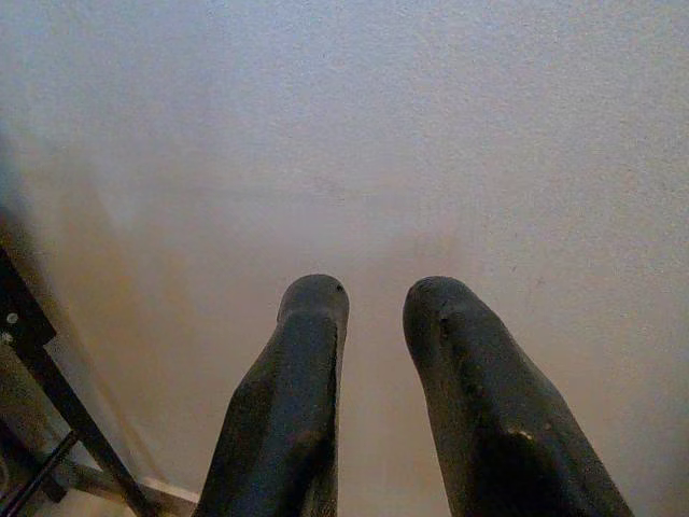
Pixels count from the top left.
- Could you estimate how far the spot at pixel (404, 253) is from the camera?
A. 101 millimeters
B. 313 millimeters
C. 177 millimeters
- B
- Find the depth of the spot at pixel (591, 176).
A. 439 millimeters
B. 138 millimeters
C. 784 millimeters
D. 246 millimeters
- D
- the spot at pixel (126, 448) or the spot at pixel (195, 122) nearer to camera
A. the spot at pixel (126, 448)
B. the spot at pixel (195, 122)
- B
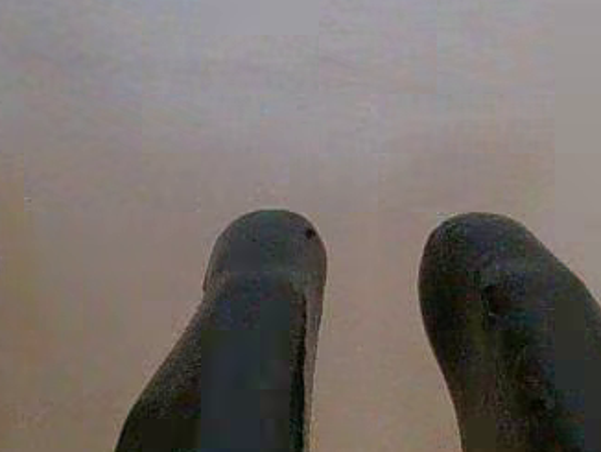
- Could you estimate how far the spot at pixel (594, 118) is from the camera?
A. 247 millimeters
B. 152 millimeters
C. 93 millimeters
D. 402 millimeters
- A
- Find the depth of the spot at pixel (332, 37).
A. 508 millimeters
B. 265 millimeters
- B
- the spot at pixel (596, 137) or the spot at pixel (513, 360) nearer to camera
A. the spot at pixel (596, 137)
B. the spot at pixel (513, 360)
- B
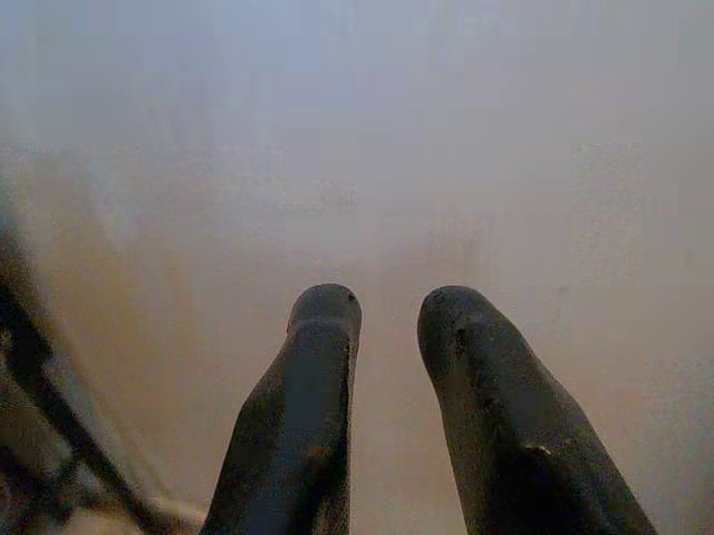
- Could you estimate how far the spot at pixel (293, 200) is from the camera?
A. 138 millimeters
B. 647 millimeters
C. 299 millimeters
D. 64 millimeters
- C
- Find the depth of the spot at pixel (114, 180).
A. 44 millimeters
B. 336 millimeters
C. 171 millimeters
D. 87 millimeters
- B
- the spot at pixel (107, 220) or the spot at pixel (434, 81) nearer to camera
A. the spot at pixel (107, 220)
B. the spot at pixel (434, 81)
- B
